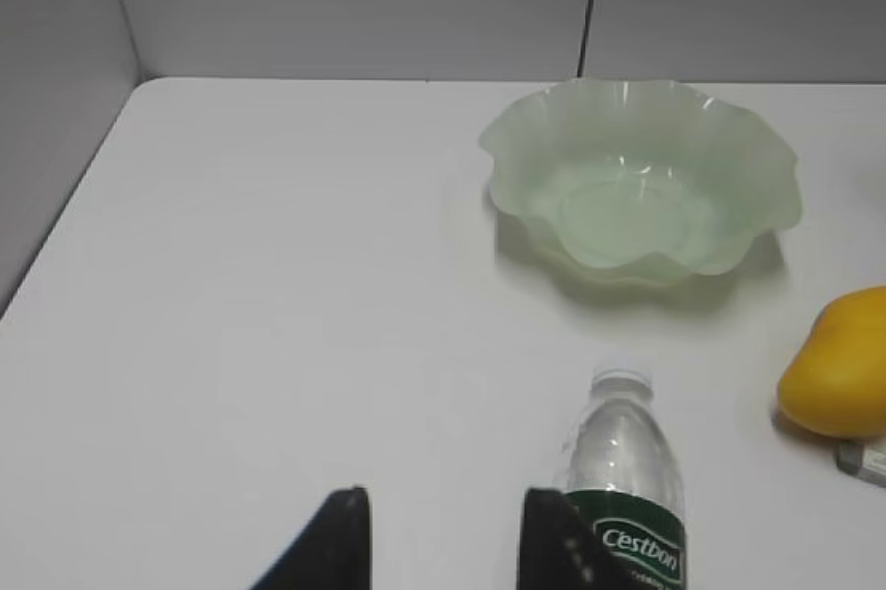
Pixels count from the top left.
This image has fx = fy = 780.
further back: the mango or the plate = The plate.
the plate breadth = 20 cm.
camera range to the bottle = 35 cm.
